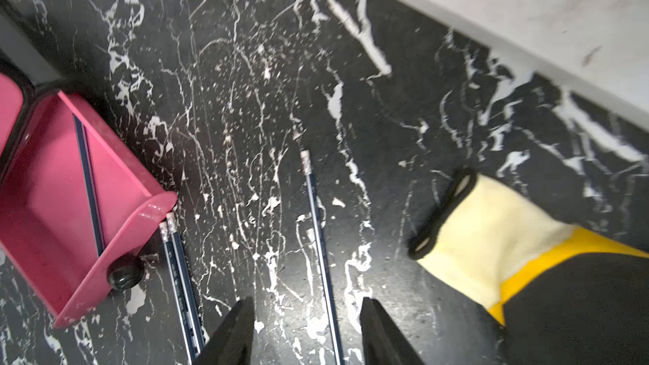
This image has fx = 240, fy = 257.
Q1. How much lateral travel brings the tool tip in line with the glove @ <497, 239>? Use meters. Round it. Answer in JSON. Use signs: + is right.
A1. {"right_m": 0.13}

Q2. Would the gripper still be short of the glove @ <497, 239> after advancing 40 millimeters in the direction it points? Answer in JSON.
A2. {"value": true}

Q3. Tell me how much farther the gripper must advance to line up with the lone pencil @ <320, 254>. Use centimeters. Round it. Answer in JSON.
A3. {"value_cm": 10}

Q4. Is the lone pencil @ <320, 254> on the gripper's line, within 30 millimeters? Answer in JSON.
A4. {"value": false}

